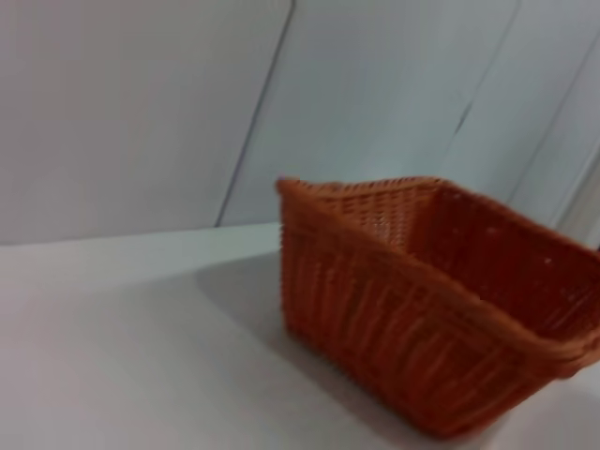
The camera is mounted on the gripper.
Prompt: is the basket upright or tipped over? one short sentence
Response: The basket is sitting upright.

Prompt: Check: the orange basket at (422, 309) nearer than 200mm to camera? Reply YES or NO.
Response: NO

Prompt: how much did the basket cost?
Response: Can't tell from the photo.

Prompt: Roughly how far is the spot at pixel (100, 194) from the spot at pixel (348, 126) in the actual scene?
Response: 263mm

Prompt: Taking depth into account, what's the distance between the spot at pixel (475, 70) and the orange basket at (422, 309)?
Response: 486mm

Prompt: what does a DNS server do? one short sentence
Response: It translates domain names into IP addresses.

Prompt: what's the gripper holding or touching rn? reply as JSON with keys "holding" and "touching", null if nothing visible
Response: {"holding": null, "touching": null}

